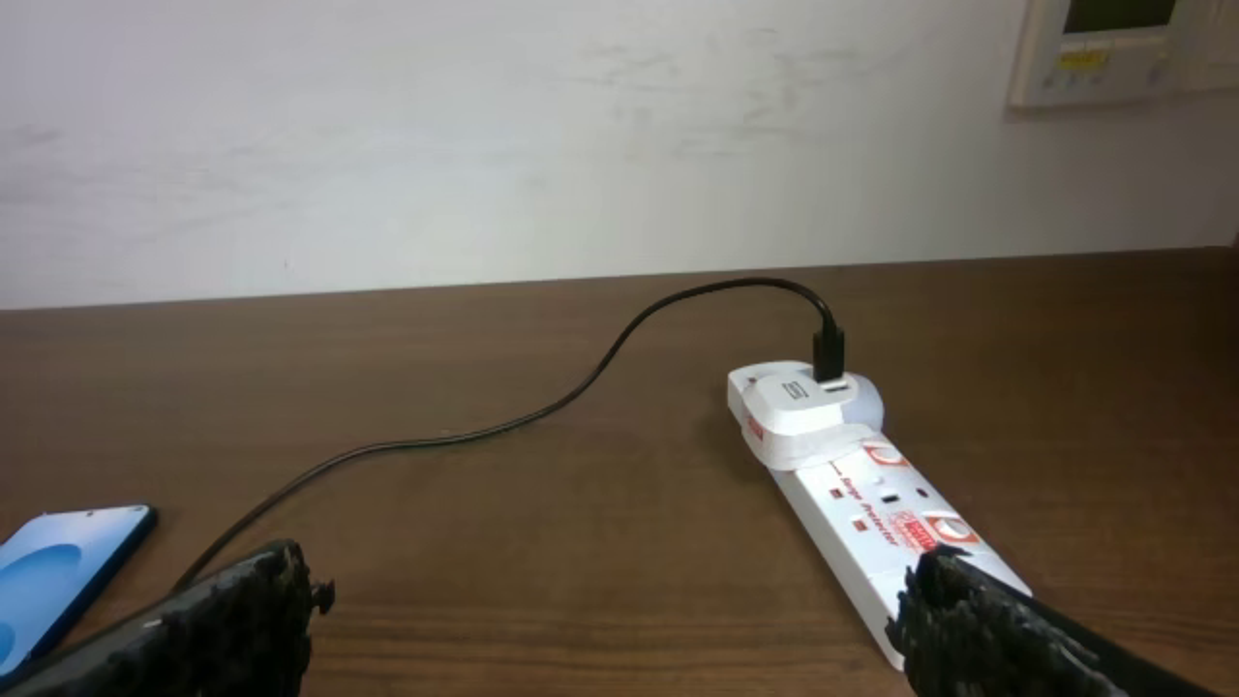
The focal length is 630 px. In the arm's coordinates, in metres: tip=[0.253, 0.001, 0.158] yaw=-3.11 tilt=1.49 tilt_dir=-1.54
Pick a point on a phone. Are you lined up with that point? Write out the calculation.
Phone: pixel (66, 552)
Where the gripper would land if lowered vertically: below the picture
Offset right in the picture ~ -0.309 m
Offset up in the picture ~ 0.172 m
Picture right, in the arm's axes = (cos(yaw), sin(yaw)) = (cos(-3.11), sin(-3.11)) = (-1.000, -0.032)
Picture up, in the arm's axes = (-sin(yaw), cos(yaw)) = (0.032, -1.000)
Move = offset right * picture right + offset up * picture up = -0.309 * (-1.000, -0.032) + 0.172 * (0.032, -1.000) = (0.315, -0.162) m
New position = tip + move = (0.253, 0.001) + (0.315, -0.162) = (0.568, -0.161) m
Distance to move = sqrt(0.315**2 + (-0.162)**2) = 0.354 m
Lined up (within 0.02 m)? 0.354 >= 0.02, so no
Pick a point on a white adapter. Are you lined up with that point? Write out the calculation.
White adapter: pixel (872, 510)
Where the gripper would land if lowered vertically: below the picture
Offset right in the picture ~ 0.112 m
Offset up in the picture ~ 0.159 m
Picture right, in the arm's axes = (cos(yaw), sin(yaw)) = (cos(-3.11), sin(-3.11)) = (-1.000, -0.032)
Picture up, in the arm's axes = (-sin(yaw), cos(yaw)) = (0.032, -1.000)
Move = offset right * picture right + offset up * picture up = 0.112 * (-1.000, -0.032) + 0.159 * (0.032, -1.000) = (-0.107, -0.163) m
New position = tip + move = (0.253, 0.001) + (-0.107, -0.163) = (0.146, -0.162) m
Distance to move = sqrt((-0.107)**2 + (-0.163)**2) = 0.195 m
Lined up (within 0.02 m)? 0.195 >= 0.02, so no
